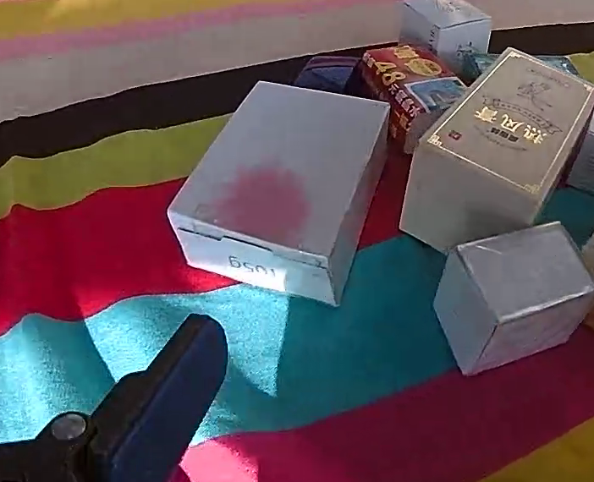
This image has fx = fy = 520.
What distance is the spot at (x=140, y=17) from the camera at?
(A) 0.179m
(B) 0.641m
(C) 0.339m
C

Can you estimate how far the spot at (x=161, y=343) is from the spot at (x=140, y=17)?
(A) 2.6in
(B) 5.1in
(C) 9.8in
C

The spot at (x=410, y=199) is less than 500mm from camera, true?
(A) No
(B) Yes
B

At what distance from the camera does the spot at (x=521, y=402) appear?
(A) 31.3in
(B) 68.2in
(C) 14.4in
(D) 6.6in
D

